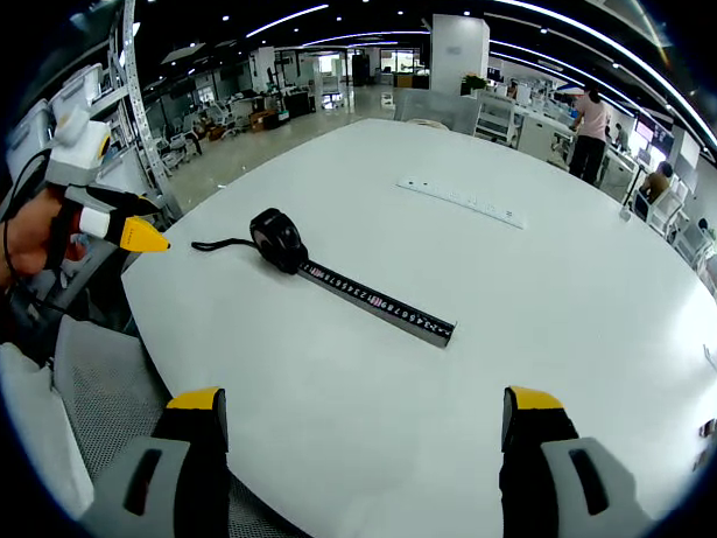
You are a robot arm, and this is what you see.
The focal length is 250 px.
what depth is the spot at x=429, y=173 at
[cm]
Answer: About 58.4 cm.
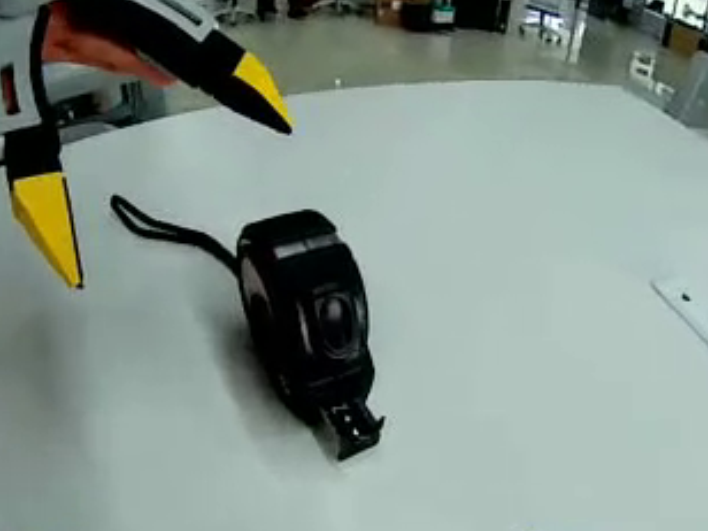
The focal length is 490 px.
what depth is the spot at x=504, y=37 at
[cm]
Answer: About 482.7 cm.
